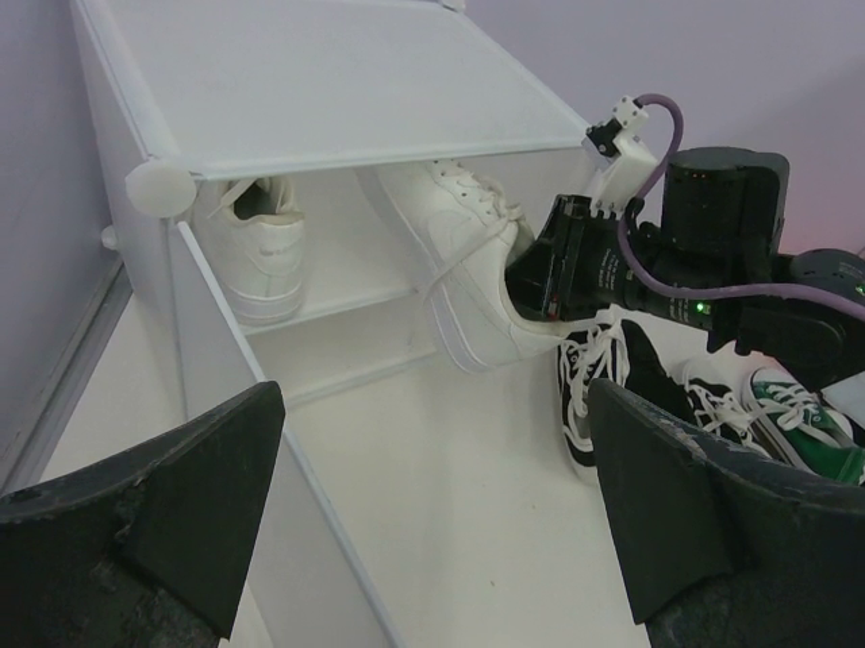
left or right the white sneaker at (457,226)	Right.
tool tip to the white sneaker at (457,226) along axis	0.27 metres.
